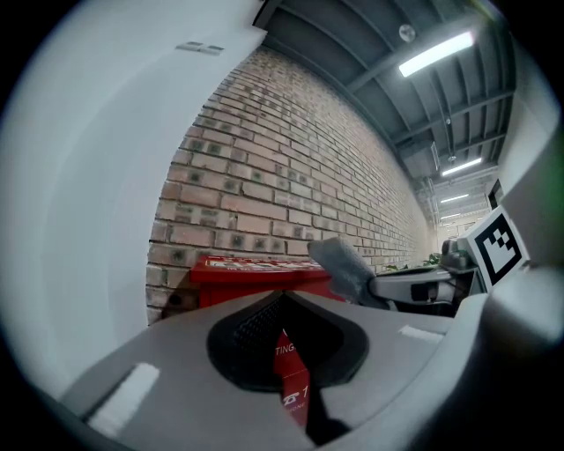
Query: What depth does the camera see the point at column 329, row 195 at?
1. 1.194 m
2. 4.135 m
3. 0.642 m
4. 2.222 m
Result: 3.
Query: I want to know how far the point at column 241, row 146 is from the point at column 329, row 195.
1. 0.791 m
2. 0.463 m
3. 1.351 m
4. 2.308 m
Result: 2.
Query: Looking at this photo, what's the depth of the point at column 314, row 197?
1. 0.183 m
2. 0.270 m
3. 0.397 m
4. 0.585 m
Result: 4.
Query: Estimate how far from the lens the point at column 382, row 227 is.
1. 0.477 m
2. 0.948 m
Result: 2.
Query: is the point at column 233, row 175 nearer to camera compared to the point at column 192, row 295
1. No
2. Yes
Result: 1.
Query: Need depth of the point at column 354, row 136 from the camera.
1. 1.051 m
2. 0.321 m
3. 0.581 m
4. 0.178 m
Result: 1.
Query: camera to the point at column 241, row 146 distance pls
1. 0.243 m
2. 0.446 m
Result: 2.
